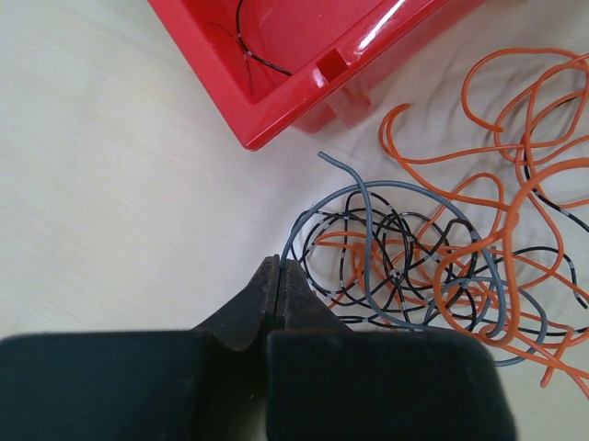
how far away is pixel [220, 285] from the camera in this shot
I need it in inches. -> about 8.2 in
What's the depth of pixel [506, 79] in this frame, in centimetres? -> about 15.8 cm
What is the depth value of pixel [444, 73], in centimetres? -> about 16.3 cm
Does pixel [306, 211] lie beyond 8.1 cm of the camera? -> yes
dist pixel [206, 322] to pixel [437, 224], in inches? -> about 5.0 in
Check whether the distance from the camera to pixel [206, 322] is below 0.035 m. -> no
